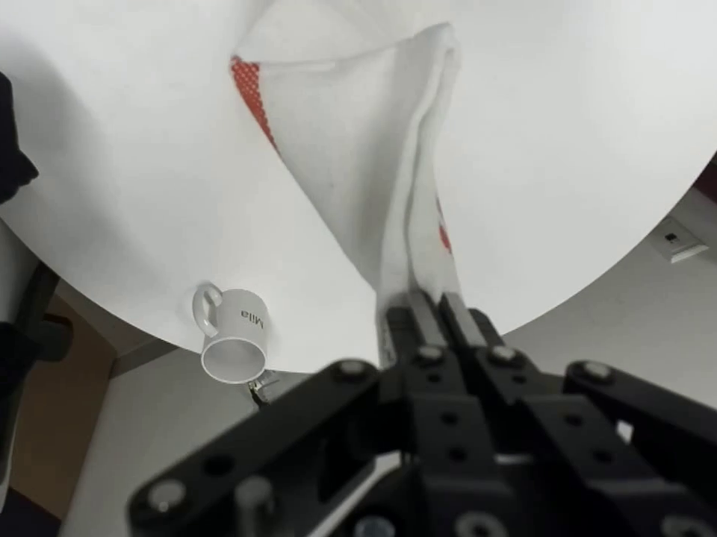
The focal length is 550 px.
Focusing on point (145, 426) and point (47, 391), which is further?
point (145, 426)

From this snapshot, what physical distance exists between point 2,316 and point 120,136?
0.250 metres

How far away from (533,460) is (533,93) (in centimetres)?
59.1

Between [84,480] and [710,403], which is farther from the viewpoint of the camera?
[84,480]

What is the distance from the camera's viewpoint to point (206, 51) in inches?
21.75

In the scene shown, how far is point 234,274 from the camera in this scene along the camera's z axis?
72.5 centimetres

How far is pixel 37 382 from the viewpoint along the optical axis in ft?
4.513

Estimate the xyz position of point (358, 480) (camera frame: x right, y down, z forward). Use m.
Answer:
(0.000, 0.047, 0.121)

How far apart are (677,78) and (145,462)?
1427 millimetres

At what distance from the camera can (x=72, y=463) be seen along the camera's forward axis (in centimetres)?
147.4

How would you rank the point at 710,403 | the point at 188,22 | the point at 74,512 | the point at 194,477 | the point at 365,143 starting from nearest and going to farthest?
1. the point at 194,477
2. the point at 365,143
3. the point at 188,22
4. the point at 710,403
5. the point at 74,512

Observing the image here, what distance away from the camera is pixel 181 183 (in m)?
0.637

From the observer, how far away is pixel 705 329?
94.7cm

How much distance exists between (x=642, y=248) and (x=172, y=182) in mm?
916

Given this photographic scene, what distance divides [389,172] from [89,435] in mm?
1700

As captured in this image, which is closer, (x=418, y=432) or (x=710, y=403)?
(x=418, y=432)

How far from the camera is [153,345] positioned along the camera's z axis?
1.782 m

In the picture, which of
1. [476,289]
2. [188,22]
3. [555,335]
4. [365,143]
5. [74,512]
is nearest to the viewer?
[365,143]

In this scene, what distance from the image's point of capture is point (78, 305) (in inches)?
64.20

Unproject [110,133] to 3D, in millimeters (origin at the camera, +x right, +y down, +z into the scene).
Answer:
(-273, -149, 591)

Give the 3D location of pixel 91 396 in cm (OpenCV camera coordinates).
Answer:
(-81.0, 38.9, 162.5)

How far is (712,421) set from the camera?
4.34 inches

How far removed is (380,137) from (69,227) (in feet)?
1.980
